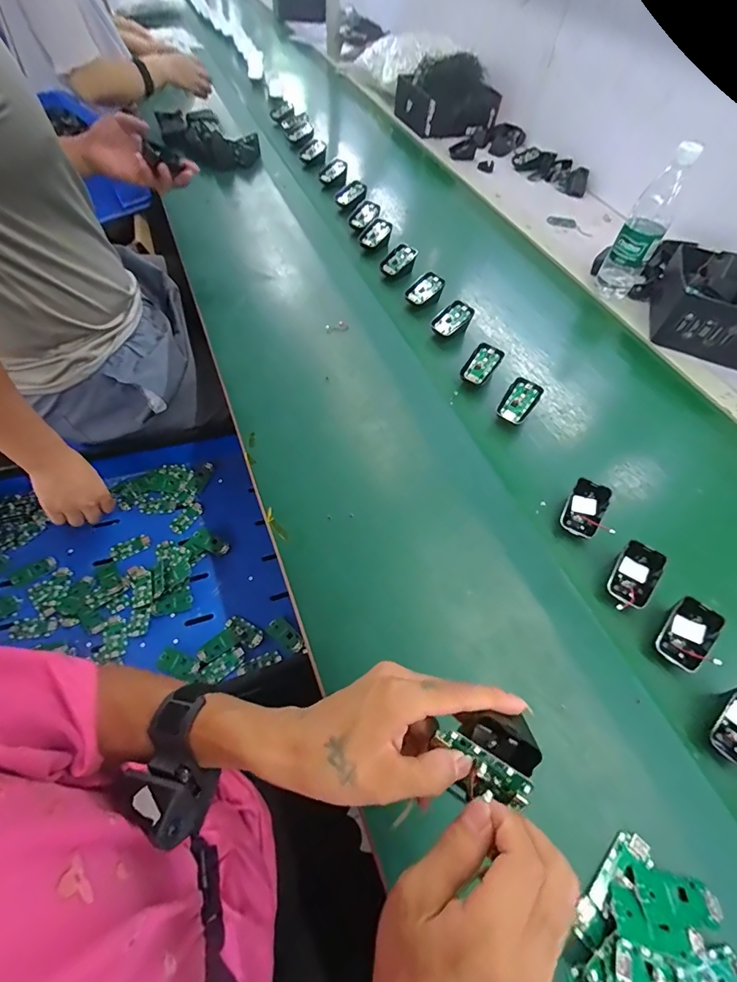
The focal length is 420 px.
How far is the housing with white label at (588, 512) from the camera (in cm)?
50.6
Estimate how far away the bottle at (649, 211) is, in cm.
70.4
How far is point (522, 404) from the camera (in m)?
0.59
